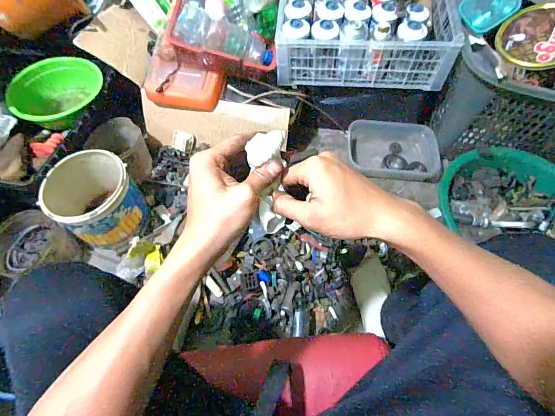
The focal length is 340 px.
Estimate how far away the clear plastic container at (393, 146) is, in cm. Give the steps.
Opposite edges: (347, 146), (440, 155)
Physical size ~ 26.9 cm
Apparent size = sqrt((440 - 347)**2 + (155 - 146)**2) = 93 px
Depth = focal length * physical size / apparent size = 340 * 26.9 / 93 = 98.3 cm
